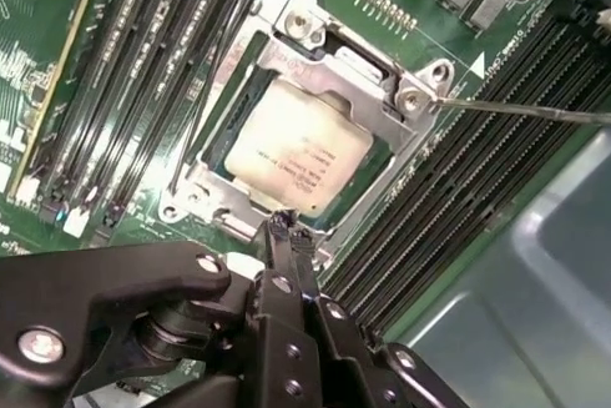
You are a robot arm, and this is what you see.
estimated width of the dull silver-grey square cpu: 0.04 m
further back: the thin steel locking lever or the dull silver-grey square cpu: the dull silver-grey square cpu
